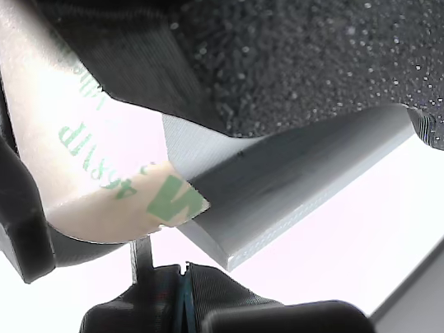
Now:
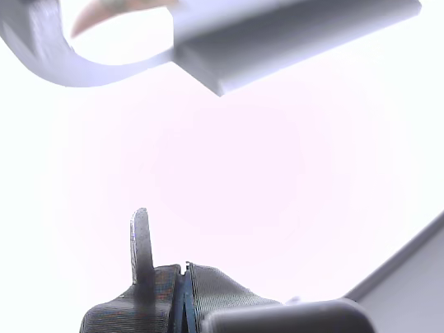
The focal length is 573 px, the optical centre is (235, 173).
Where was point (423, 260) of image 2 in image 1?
[394, 319]
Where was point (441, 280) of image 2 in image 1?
out of view
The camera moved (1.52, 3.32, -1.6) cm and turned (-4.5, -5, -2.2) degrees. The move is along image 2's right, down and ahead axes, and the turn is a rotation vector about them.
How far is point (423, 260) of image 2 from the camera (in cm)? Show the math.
Match in image 1: (394, 319)
Lens distortion: too large to triangulate
Depth by eye ≈ 75.4 cm
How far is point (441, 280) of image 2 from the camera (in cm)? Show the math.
Match in image 1: out of view, so can't triangulate
Depth by eye ≈ 73.8 cm
